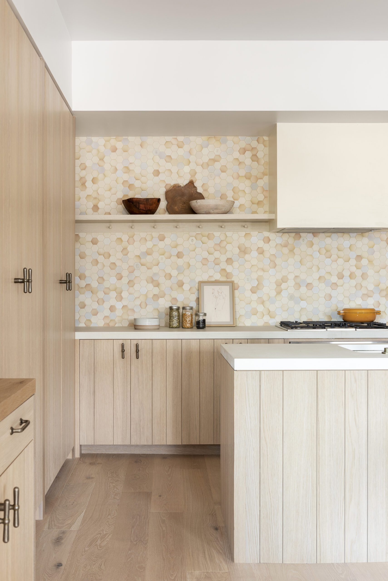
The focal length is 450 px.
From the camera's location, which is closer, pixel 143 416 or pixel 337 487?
pixel 337 487

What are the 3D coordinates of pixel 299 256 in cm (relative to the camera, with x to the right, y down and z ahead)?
(88, -28, 374)

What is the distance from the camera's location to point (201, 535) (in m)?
2.21

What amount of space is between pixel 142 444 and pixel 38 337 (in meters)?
1.46

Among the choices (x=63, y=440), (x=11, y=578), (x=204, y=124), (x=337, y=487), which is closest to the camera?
(x=11, y=578)

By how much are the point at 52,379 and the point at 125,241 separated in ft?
4.83

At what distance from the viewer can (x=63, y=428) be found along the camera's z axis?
2.83 m

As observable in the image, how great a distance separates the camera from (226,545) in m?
2.12

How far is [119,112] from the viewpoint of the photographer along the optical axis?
3129 millimetres

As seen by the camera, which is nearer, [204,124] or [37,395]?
[37,395]

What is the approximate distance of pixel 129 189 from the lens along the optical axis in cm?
368

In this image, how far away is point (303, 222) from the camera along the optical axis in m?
3.33

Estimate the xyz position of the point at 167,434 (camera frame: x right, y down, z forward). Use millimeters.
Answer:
(-193, 1047, 3266)

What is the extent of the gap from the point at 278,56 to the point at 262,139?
688mm

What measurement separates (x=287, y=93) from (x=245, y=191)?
83 centimetres

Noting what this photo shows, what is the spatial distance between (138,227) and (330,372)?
7.19ft

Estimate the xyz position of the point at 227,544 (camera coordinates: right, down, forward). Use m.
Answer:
(0.16, 1.20, 2.13)

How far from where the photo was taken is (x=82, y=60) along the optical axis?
3111mm

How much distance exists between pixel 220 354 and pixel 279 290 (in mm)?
995

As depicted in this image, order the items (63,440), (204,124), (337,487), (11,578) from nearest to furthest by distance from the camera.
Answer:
(11,578), (337,487), (63,440), (204,124)

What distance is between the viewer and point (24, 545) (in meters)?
1.14

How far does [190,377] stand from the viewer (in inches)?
128

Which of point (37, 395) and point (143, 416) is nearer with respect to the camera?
point (37, 395)
